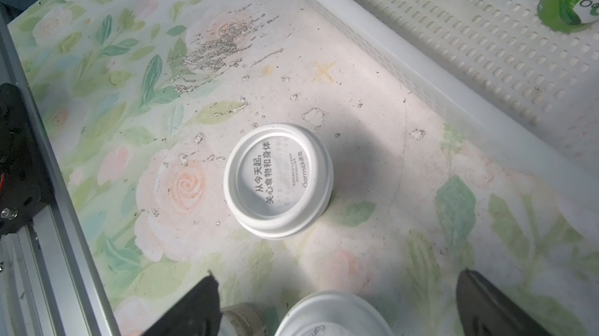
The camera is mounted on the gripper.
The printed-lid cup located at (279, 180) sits 166mm from the camera.
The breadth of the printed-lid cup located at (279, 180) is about 69mm.
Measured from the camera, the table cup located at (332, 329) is 130mm away.
